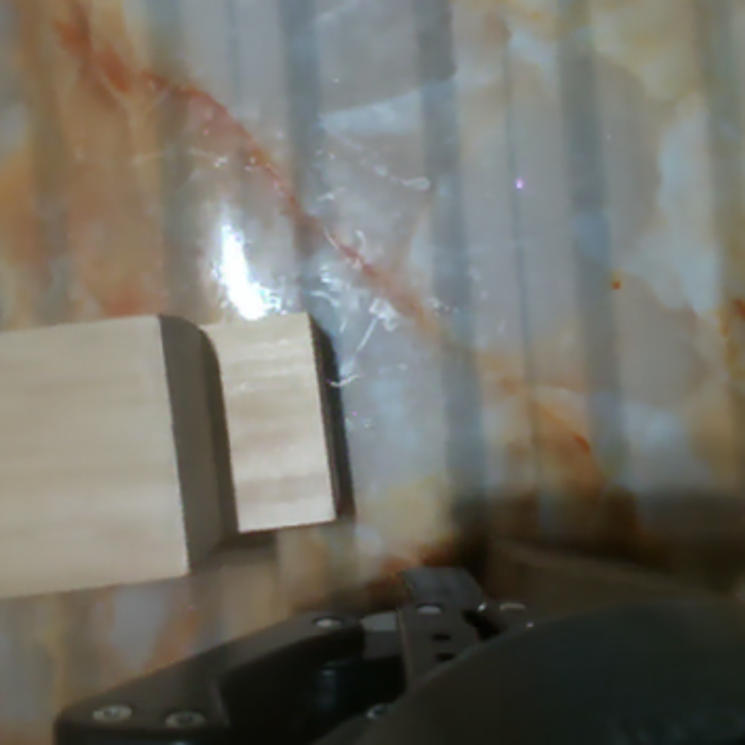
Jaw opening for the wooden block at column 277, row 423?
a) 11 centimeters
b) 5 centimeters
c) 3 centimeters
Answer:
c
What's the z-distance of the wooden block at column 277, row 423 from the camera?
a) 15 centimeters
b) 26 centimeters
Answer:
b
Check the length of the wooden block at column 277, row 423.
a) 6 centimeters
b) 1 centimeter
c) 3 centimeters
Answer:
a
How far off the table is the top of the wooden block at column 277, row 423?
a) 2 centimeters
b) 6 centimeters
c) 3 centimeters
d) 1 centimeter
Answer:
b
